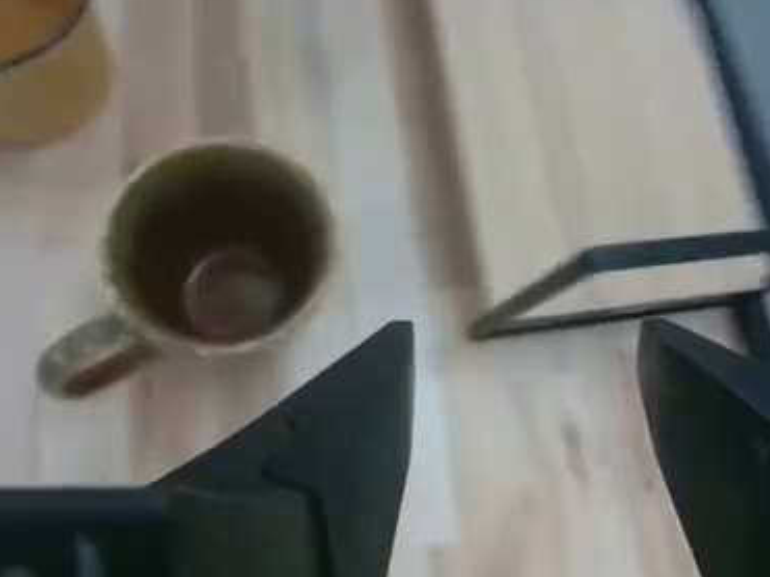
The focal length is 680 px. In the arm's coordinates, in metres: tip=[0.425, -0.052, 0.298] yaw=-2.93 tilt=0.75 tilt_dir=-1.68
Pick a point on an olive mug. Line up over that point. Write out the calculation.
Olive mug: at (214, 245)
Spot straight below the gripper: (329, 432)
Gap right in the picture ~ -0.076 m
Gap up in the picture ~ 0.103 m
Picture right, in the arm's axes = (cos(yaw), sin(yaw)) = (cos(-2.93), sin(-2.93)) = (-0.978, -0.210)
Picture up, in the arm's axes = (-sin(yaw), cos(yaw)) = (0.210, -0.978)
Move = gap right * picture right + gap up * picture up = -0.076 * (-0.978, -0.210) + 0.103 * (0.210, -0.978) = (0.096, -0.085) m
New position = tip + move = (0.425, -0.052) + (0.096, -0.085) = (0.521, -0.137) m
Length of the move = sqrt(0.096**2 + (-0.085)**2) = 0.128 m
Lined up to begin with (within 0.02 m)? 0.128 >= 0.02, so no
